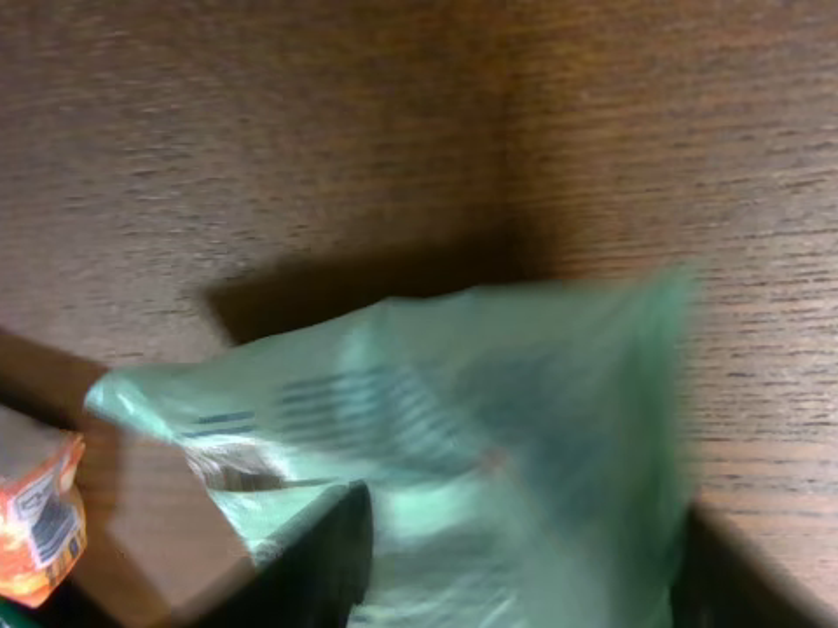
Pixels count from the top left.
Please estimate the fingertips' distance from the crinkled orange-and-white plastic snack packet near (14,506).
5 inches
